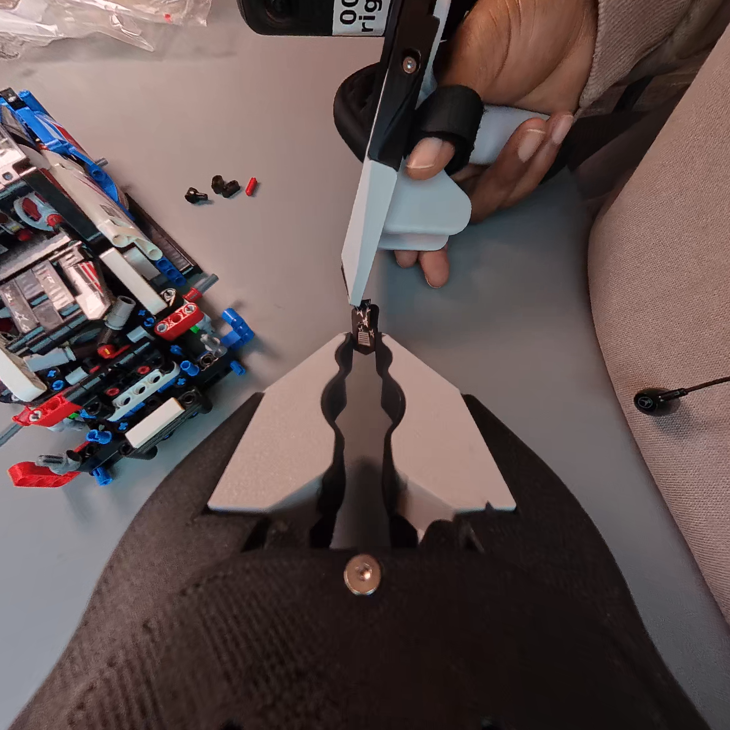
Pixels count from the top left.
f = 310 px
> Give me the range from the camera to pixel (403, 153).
13.6 cm.
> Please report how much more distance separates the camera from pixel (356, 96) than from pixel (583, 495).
9.8 cm.
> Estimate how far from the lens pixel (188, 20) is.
28.7 cm.
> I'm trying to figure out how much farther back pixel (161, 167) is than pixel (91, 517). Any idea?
9.8 cm.
